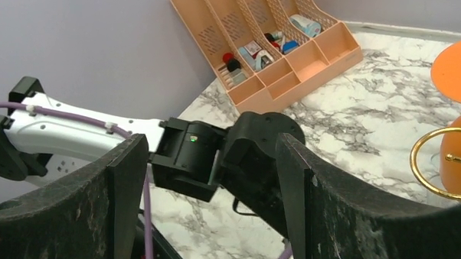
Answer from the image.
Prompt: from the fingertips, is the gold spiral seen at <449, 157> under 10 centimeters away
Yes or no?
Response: no

